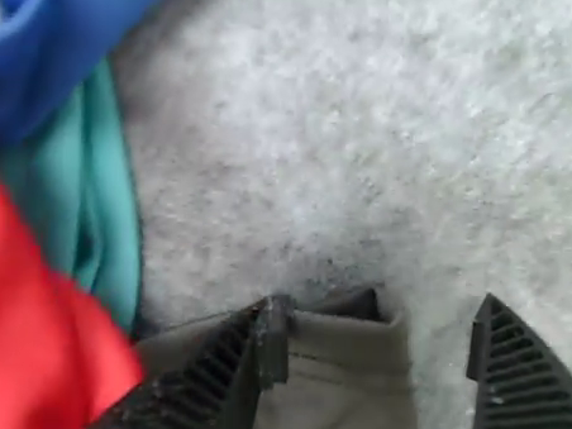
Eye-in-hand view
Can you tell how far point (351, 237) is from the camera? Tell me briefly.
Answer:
Around 12 cm.
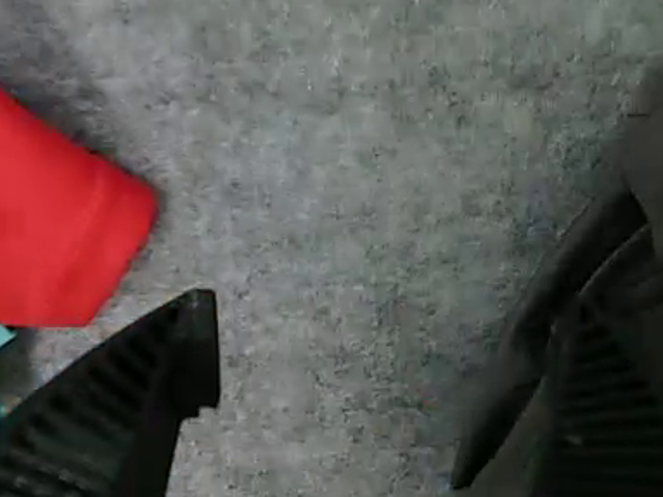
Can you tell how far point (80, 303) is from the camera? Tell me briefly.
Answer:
Around 19 cm.
